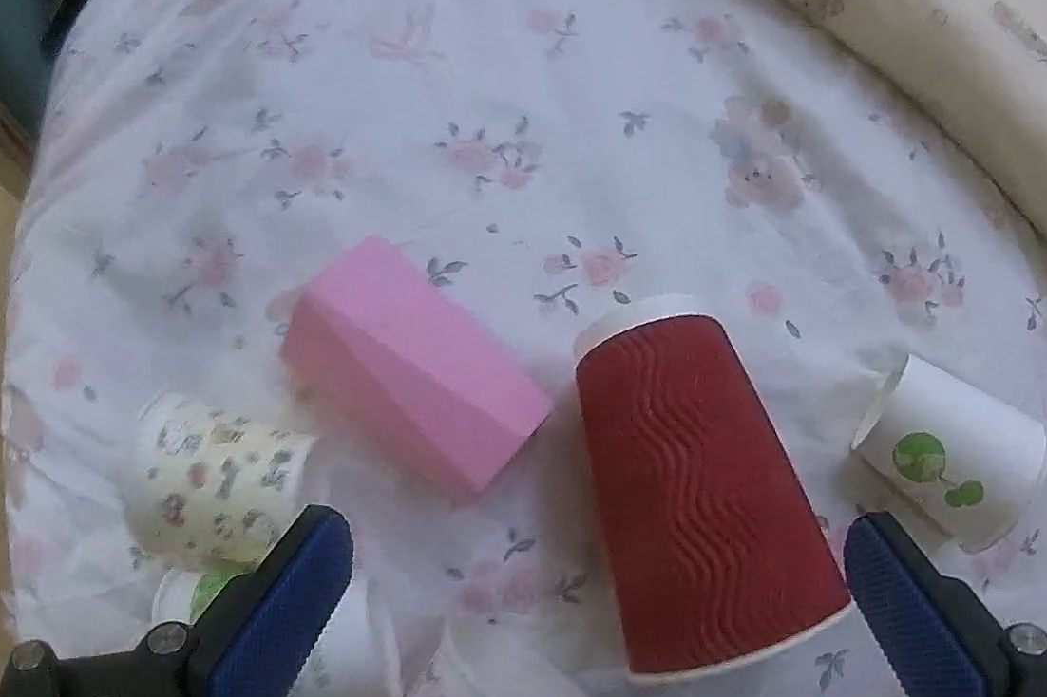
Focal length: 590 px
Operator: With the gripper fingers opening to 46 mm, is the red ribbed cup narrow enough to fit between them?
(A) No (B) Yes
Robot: A
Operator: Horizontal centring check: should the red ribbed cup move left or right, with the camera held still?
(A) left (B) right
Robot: A
